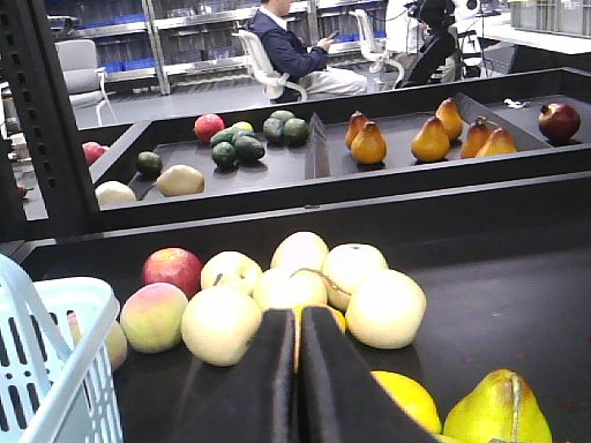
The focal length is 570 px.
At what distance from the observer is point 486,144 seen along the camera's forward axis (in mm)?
1016

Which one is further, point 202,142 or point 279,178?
point 202,142

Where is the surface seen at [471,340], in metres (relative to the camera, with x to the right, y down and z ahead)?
(0.182, 0.124, 0.600)

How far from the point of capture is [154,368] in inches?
24.60

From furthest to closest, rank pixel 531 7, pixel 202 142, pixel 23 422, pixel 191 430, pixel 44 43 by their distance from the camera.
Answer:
pixel 531 7, pixel 202 142, pixel 44 43, pixel 23 422, pixel 191 430

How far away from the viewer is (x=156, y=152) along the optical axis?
4.907 feet

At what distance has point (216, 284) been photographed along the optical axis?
25.86 inches

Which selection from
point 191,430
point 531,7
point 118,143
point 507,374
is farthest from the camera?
point 531,7

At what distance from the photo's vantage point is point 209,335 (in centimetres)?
58.0

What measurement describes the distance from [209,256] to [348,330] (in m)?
0.28

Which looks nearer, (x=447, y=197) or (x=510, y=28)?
(x=447, y=197)

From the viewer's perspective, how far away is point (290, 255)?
0.70 m

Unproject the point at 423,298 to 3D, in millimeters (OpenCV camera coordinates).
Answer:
(131, 79, 593)

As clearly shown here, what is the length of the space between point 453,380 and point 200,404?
0.24 m

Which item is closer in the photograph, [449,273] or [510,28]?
[449,273]

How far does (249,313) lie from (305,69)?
2.71 m

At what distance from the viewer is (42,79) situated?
0.77m

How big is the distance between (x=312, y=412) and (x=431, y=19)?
248.6cm

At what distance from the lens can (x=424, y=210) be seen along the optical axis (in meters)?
0.81

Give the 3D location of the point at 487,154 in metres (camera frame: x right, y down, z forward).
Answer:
(0.334, -0.118, 0.998)

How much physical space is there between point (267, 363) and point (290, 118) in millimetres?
1431

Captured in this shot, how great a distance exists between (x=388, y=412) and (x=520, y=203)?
2.615 ft

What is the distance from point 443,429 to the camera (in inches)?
17.77
